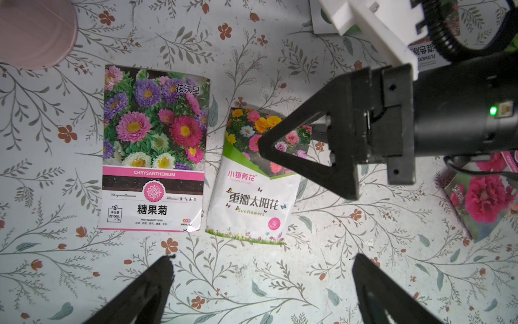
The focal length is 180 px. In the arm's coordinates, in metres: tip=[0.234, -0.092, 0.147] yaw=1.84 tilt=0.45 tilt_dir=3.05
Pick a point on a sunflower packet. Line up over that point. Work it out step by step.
Sunflower packet: pixel (252, 201)
Where the gripper would land: (240, 199)
Gap right in the picture ≈ 0.015 m
Gap up in the picture ≈ -0.004 m
Picture right, in the arm's axes = (cos(yaw), sin(yaw)) = (cos(1.84), sin(1.84)) = (-0.266, 0.964)
Picture up, in the arm's axes = (-sin(yaw), cos(yaw)) = (-0.964, -0.266)
Move = gap right * picture right + gap up * picture up = 0.015 * (-0.266, 0.964) + (-0.004) * (-0.964, -0.266) = (0.000, 0.016) m
Goal = tip + move = (0.234, -0.092) + (0.000, 0.016) = (0.234, -0.076) m
Length of the move = sqrt(0.000^2 + 0.016^2) = 0.016 m
Already lined up (within 0.02 m)? 0.016 < 0.02, so yes
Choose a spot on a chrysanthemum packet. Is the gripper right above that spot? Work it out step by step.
Chrysanthemum packet: pixel (152, 157)
Where the gripper would land: (240, 199)
Gap right in the picture ≈ -0.102 m
Gap up in the picture ≈ 0.050 m
Picture right, in the arm's axes = (cos(yaw), sin(yaw)) = (cos(1.84), sin(1.84)) = (-0.266, 0.964)
Picture up, in the arm's axes = (-sin(yaw), cos(yaw)) = (-0.964, -0.266)
Move = gap right * picture right + gap up * picture up = -0.102 * (-0.266, 0.964) + 0.050 * (-0.964, -0.266) = (-0.021, -0.112) m
Goal = tip + move = (0.234, -0.092) + (-0.021, -0.112) = (0.213, -0.204) m
Length of the move = sqrt((-0.021)^2 + (-0.112)^2) = 0.114 m
Lined up (within 0.02 m)? 0.114 >= 0.02, so no
